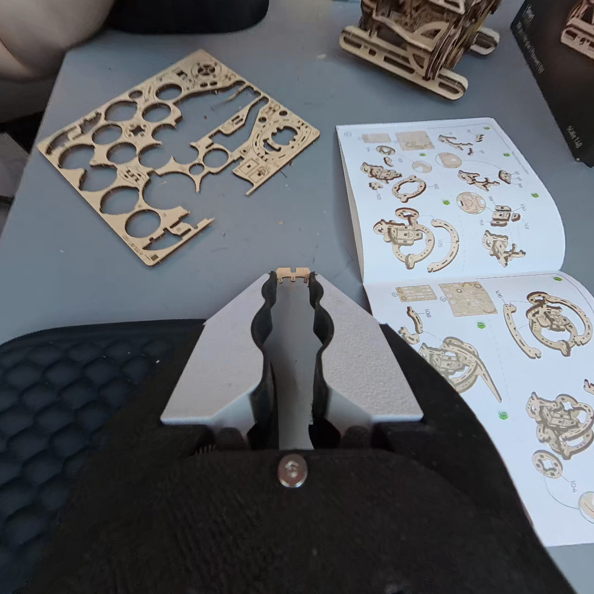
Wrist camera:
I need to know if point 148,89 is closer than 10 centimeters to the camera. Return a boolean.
false

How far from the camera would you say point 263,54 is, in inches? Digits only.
10.2

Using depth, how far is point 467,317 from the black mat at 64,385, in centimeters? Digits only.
24.2

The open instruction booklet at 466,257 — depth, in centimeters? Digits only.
17.3

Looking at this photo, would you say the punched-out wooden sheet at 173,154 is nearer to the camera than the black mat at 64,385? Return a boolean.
false

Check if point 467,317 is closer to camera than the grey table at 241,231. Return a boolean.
true

